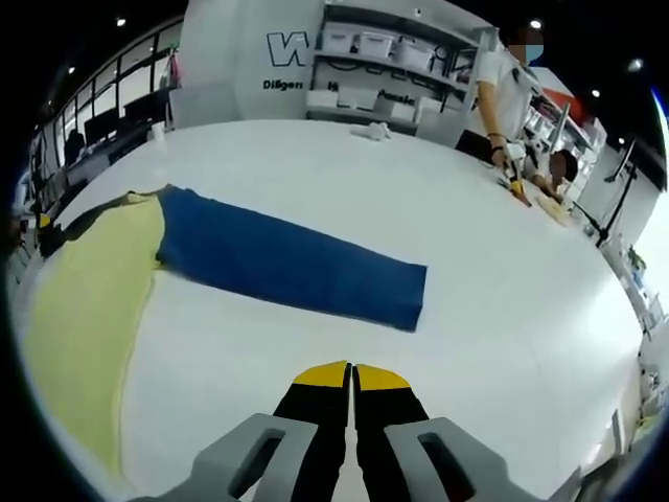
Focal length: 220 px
The blue sleeve at x=292, y=261 — depth, in centimeters? Format: JSON
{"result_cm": 22.0}
How far does the camera sit from the spot at pixel x=210, y=312, in centimeters? Format: JSON
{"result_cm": 16.8}
From where the camera stands, is the spot at pixel x=475, y=224 or the spot at pixel x=317, y=298 closer? Format: JSON
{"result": "spot at pixel x=317, y=298"}
Is the spot at pixel x=323, y=244 more distant from the camera than 40 centimetres? Format: JSON
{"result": false}
Can you tell how far the spot at pixel x=361, y=362 is from the camera, in centimeters? Format: JSON
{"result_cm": 16.1}
The spot at pixel x=490, y=332 or the spot at pixel x=246, y=397, which one's closer? Format: JSON
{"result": "spot at pixel x=246, y=397"}
Length of the straight line joining the blue sleeve at x=292, y=261 and the spot at pixel x=475, y=224, in centimeters? Format: JSON
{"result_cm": 32.9}
Measure how far the spot at pixel x=490, y=332 and the spot at pixel x=317, y=298 are from each other. Answer in centimeters. Format: JSON
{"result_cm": 18.7}
